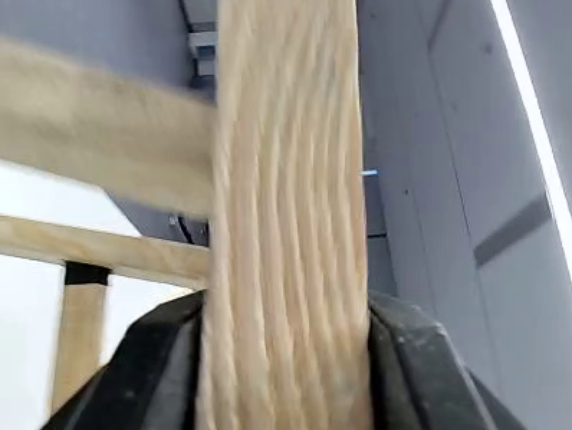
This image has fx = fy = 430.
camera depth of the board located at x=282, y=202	85 millimetres.
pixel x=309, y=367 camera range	71 millimetres.
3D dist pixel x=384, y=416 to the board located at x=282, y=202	43 millimetres.
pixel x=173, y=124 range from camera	109 millimetres.
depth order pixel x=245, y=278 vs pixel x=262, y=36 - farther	Pixel x=262, y=36.
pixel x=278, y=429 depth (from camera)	66 millimetres.
